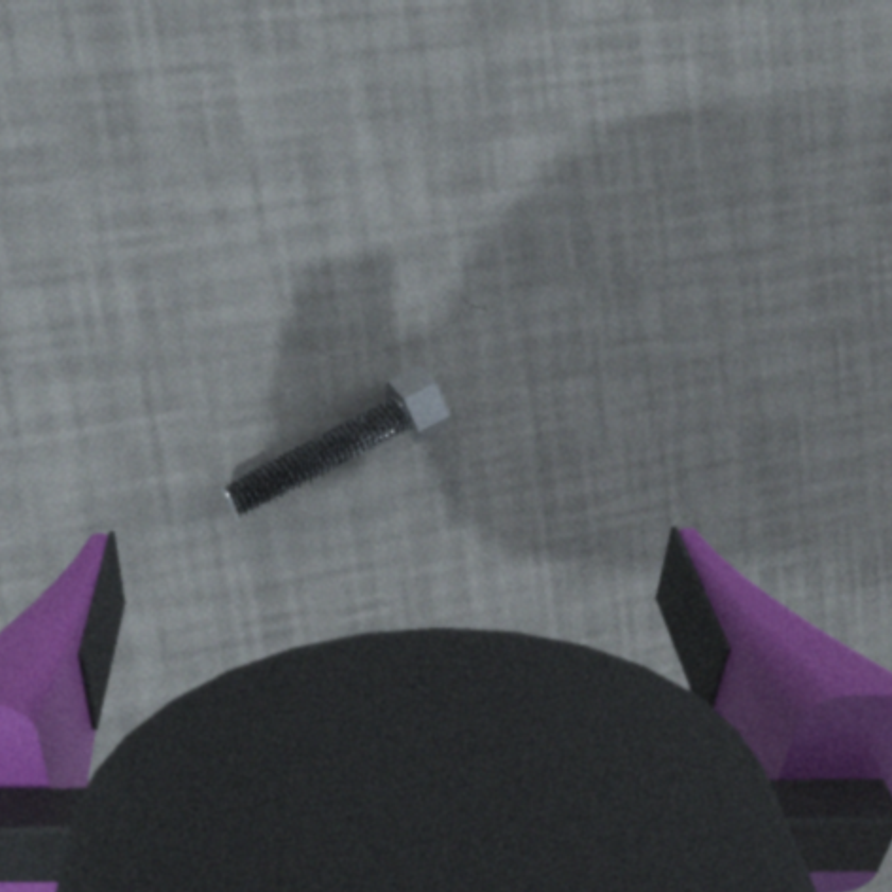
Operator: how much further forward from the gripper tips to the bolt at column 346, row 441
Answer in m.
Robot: approx. 0.054 meters
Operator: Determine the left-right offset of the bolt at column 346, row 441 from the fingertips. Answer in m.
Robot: left by 0.005 meters
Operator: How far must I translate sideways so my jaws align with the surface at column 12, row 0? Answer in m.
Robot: left by 0.066 meters
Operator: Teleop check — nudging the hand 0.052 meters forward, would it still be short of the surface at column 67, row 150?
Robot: yes
